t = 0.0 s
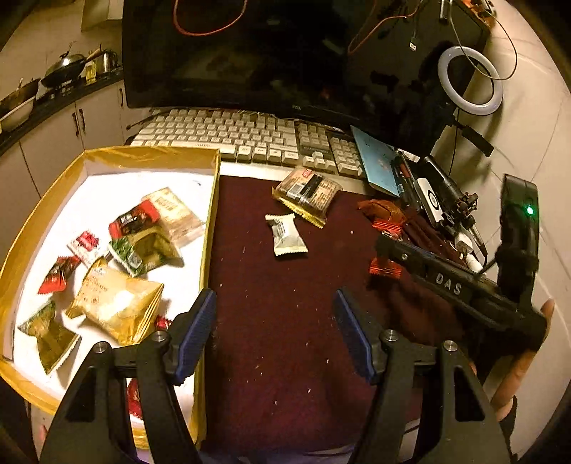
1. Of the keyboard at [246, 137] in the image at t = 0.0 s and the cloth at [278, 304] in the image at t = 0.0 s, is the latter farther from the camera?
no
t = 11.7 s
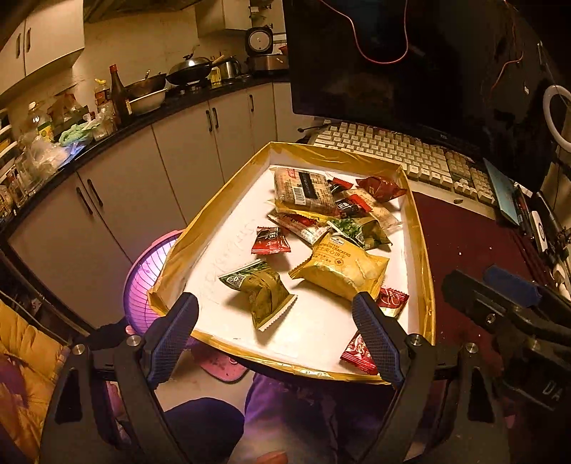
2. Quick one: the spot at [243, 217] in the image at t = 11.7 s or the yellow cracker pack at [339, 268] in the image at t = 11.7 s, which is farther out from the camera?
the spot at [243, 217] in the image at t = 11.7 s
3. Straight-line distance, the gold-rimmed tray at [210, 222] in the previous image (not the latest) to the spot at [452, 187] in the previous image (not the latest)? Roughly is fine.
approximately 42 cm
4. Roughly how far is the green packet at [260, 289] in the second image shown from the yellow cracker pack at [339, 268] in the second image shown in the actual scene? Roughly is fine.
approximately 7 cm
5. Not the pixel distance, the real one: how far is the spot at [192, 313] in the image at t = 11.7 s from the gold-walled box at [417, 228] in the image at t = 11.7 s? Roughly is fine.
approximately 23 cm
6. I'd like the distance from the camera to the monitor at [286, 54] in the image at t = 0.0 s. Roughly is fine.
approximately 29 cm
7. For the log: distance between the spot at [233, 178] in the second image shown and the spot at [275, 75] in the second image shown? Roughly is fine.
approximately 169 cm
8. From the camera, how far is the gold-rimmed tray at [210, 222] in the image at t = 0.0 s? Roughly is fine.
approximately 19 cm
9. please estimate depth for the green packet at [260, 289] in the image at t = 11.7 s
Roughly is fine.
approximately 16 cm
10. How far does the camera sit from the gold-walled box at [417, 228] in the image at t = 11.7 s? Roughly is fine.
approximately 20 cm
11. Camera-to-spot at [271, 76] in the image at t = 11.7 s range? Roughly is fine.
approximately 143 cm
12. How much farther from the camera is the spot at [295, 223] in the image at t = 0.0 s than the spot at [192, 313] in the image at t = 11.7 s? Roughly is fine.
16 cm
